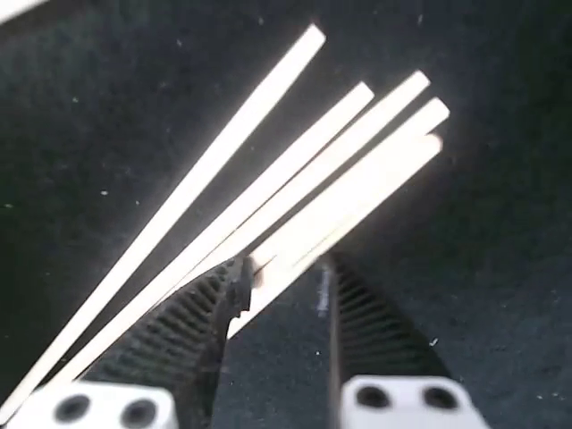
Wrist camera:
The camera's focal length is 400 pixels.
What is the distance between the camera and the spot at pixel (397, 23)?
A) 8.5 cm
B) 3.7 cm
C) 2.4 cm
D) 5.6 cm
A)

nearer the camera? the spot at pixel (15, 362) or the spot at pixel (399, 117)
A) the spot at pixel (15, 362)
B) the spot at pixel (399, 117)
B)

I want to know how far the spot at pixel (408, 254) is from the camera.
A) 27.5 cm
B) 17.9 cm
C) 11.7 cm
C)

